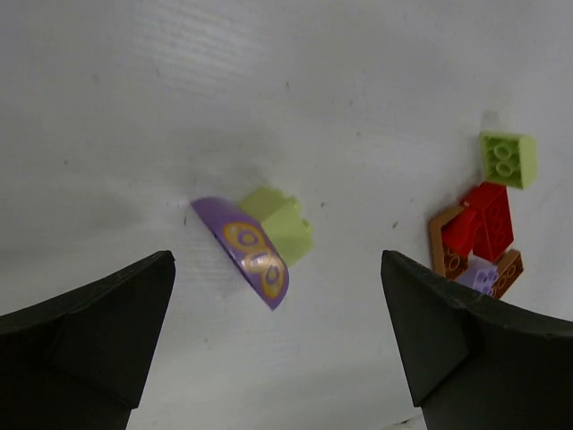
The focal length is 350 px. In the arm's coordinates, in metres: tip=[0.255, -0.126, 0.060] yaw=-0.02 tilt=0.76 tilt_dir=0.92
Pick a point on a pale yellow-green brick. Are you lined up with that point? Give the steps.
Pale yellow-green brick: pixel (281, 224)
Where the gripper would land if lowered straight down: (257, 244)
Error right in the picture ≈ 0.014 m
Error up in the picture ≈ 0.008 m
Picture right, in the arm's axes = (cos(yaw), sin(yaw)) = (cos(-0.02), sin(-0.02)) = (1.000, -0.020)
Picture up, in the arm's axes = (-sin(yaw), cos(yaw)) = (0.020, 1.000)
Move = error right · picture right + error up · picture up = 0.014 · (1.000, -0.020) + 0.008 · (0.020, 1.000) = (0.014, 0.008) m
New position = tip + move = (0.255, -0.126) + (0.014, 0.008) = (0.269, -0.118) m
Distance to move = √(0.014² + 0.008²) = 0.016 m
Lined up (within 0.02 m)? 0.016 < 0.02, so yes
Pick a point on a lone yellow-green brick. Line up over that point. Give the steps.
Lone yellow-green brick: pixel (507, 159)
Where the gripper would land if lowered straight down: (257, 244)
Error right in the picture ≈ 0.220 m
Error up in the picture ≈ 0.023 m
Picture right, in the arm's axes = (cos(yaw), sin(yaw)) = (cos(-0.02), sin(-0.02)) = (1.000, -0.020)
Picture up, in the arm's axes = (-sin(yaw), cos(yaw)) = (0.020, 1.000)
Move = error right · picture right + error up · picture up = 0.220 · (1.000, -0.020) + 0.023 · (0.020, 1.000) = (0.220, 0.019) m
New position = tip + move = (0.255, -0.126) + (0.220, 0.019) = (0.475, -0.107) m
Distance to move = √(0.220² + 0.019²) = 0.221 m
Lined up before moving (within 0.02 m)? 0.221 ≥ 0.02, so no
